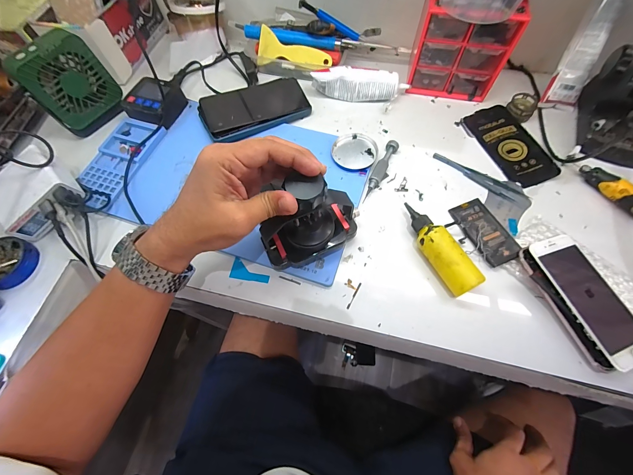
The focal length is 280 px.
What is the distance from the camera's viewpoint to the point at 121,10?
0.45 m

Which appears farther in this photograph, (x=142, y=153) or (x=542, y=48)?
(x=542, y=48)

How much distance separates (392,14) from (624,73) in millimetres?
321

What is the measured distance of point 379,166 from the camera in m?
0.39

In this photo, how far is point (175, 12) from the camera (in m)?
0.46

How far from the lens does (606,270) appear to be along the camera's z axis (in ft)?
1.04

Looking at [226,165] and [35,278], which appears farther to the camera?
[35,278]

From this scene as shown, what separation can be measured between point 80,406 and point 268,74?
1.688 feet

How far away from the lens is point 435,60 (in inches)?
17.03

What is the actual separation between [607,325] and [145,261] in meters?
0.44

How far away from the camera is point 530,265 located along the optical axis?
0.31 metres

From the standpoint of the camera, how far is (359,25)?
1.546 feet

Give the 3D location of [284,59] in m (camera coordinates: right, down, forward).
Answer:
(-0.053, -0.297, 0.469)

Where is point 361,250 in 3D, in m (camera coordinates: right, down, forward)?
(0.055, 0.016, 0.346)

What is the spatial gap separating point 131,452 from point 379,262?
42.31 inches

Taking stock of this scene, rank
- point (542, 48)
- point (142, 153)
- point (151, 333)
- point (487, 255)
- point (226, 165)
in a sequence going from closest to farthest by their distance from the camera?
point (226, 165), point (151, 333), point (487, 255), point (142, 153), point (542, 48)

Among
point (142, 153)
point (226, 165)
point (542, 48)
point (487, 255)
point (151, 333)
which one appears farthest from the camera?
point (542, 48)

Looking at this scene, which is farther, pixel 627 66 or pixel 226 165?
pixel 627 66

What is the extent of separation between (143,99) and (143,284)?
1.059 ft

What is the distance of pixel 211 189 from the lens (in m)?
0.22

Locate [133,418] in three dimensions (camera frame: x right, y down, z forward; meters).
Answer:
(-0.594, 0.584, 0.912)

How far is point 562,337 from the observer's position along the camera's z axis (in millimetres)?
295

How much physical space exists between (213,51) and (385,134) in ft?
1.11
